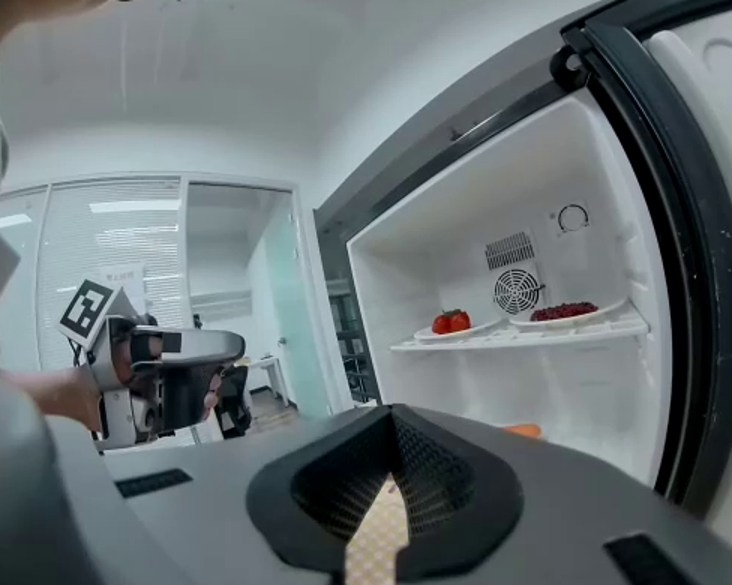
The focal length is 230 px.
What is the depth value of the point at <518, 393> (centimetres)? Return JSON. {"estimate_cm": 34}
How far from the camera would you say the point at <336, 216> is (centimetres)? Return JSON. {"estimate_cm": 214}
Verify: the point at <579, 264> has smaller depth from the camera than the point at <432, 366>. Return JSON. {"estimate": true}
